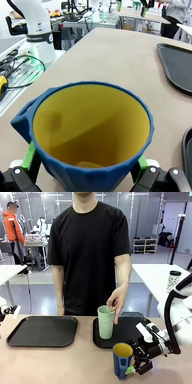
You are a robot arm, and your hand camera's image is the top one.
1. Camera-to-spot at (56,34) range?
(A) 133 centimeters (B) 351 centimeters (C) 82 centimeters (D) 216 centimeters
(D) 216 centimeters
2. I'd like the distance from the camera to the spot at (51,117).
(A) 11 centimeters (B) 5 centimeters
(A) 11 centimeters
3. I need the actual distance from the spot at (24,59) to the mug at (91,133), not the on-screen one.
(A) 64 centimeters (B) 126 centimeters (C) 16 centimeters (D) 32 centimeters
(A) 64 centimeters
4. What distance separates the spot at (59,31) from the camera?
(A) 385 centimeters (B) 216 centimeters
(B) 216 centimeters
5. How far from the camera would you say the mug at (91,133) is?
(A) 14 centimeters (B) 30 centimeters
(A) 14 centimeters
6. Relative to the spot at (129,142), how far back does the spot at (154,95) sit?
(A) 184 centimeters (B) 87 centimeters (C) 41 centimeters (D) 20 centimeters
(D) 20 centimeters
7. closest to cam between the spot at (57,150) and the spot at (24,59)?
(A) the spot at (24,59) (B) the spot at (57,150)
(B) the spot at (57,150)
